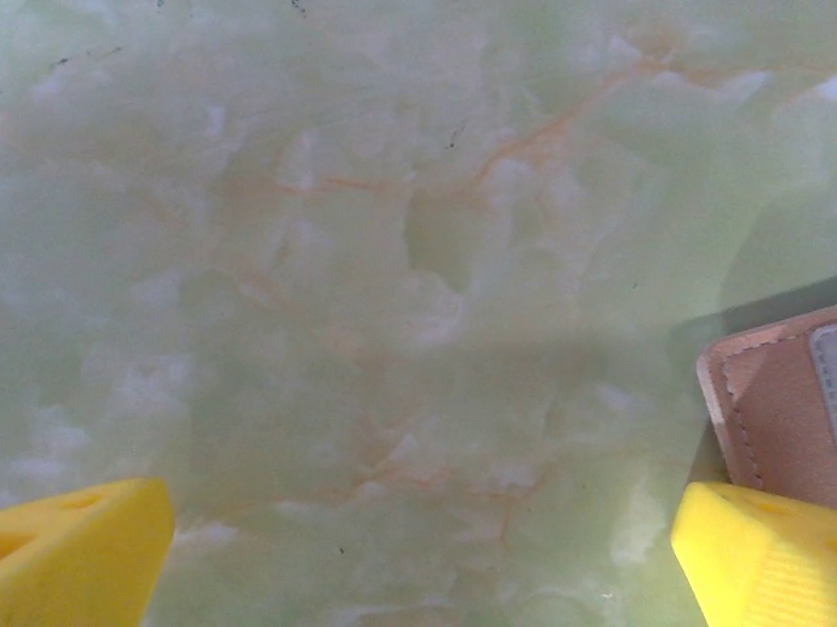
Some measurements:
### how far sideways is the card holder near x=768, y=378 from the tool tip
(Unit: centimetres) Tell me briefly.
Should be 6.3 cm right.

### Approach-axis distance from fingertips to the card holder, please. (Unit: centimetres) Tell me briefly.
About 0.9 cm.

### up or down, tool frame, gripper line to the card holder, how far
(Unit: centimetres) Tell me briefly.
Around 1.6 cm up, I think.

